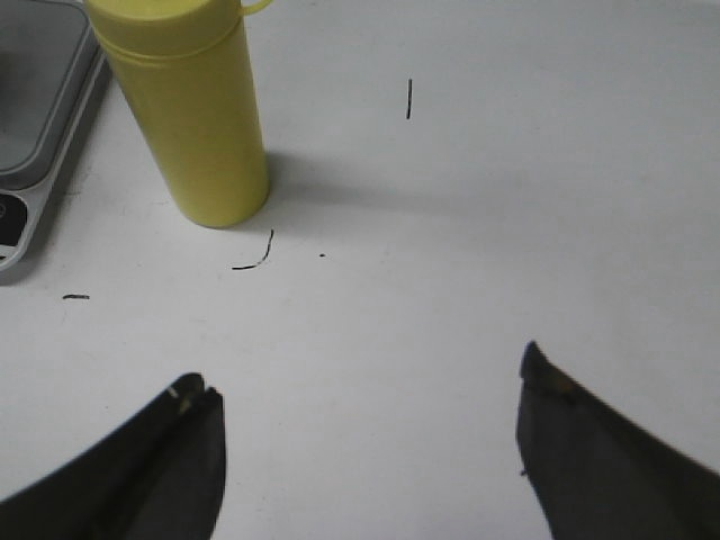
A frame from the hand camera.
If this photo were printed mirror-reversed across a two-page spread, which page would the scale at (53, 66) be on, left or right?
right

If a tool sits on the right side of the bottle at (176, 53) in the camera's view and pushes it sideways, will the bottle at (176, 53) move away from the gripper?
yes

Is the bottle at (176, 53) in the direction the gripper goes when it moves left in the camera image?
yes

